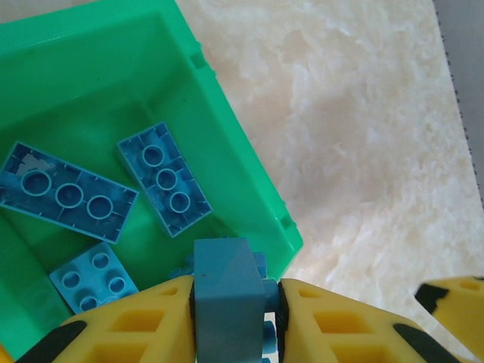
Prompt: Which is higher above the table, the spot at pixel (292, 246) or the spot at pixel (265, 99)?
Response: spot at pixel (292, 246)

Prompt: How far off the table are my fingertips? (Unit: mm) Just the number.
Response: 119

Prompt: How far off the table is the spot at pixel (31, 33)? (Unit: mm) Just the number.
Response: 79

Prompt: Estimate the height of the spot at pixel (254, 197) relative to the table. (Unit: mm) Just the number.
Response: 73

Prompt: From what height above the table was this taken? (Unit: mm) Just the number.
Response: 202

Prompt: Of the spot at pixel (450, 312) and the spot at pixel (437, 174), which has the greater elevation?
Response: spot at pixel (450, 312)

